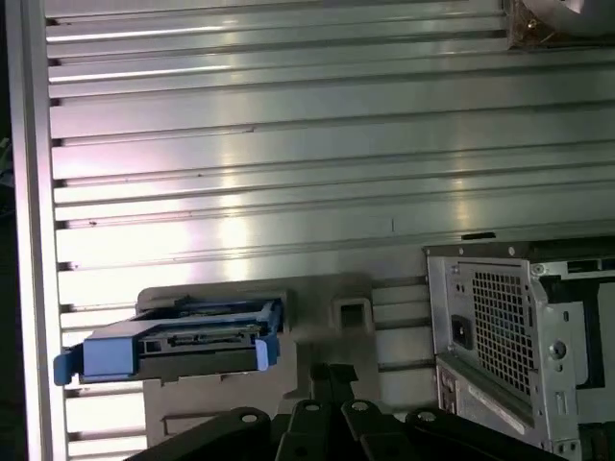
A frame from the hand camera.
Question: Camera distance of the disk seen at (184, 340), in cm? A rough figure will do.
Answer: 21 centimetres or so.

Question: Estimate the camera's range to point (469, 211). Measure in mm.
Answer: Estimated at 371 millimetres.

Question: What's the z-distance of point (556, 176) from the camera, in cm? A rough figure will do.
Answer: Estimated at 37 centimetres.

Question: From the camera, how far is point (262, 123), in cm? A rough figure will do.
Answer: Looks like 37 centimetres.

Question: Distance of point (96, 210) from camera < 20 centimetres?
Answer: no

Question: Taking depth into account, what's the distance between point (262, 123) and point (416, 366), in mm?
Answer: The distance is about 278 millimetres.

